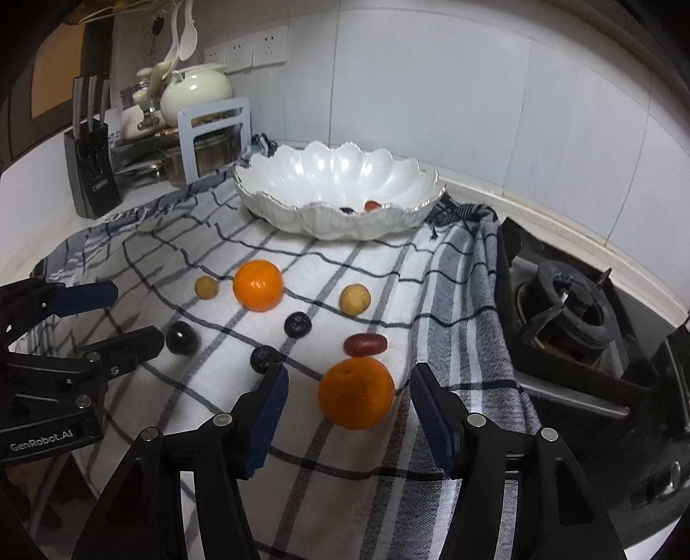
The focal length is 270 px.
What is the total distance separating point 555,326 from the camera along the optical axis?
181mm

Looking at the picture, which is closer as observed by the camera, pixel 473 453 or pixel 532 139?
pixel 473 453

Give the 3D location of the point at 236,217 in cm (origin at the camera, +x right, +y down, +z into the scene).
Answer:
(-16.0, -11.1, 34.1)

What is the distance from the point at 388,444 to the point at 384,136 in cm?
47.1

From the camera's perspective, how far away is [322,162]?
42.0cm

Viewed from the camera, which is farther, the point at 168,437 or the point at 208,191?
the point at 208,191

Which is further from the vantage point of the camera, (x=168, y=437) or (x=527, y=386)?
(x=527, y=386)

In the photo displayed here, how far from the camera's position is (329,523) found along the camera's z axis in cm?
10.9

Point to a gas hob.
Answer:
(560, 301)

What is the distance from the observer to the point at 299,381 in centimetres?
18.0

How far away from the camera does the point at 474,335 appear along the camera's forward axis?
186 millimetres

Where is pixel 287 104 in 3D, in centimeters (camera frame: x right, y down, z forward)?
(-12.6, -39.3, 43.1)

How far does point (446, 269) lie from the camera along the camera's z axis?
267mm

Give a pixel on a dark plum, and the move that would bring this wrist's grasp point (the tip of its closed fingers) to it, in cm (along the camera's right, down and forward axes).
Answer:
[182,337], offset (-12.9, -0.4, 4.4)

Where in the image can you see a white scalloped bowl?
[327, 224]

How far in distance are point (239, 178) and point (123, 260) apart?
0.197 meters

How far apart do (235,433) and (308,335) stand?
0.140m

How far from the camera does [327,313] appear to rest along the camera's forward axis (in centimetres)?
22.8

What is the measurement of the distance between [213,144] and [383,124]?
1.080ft

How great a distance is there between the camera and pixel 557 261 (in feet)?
0.789
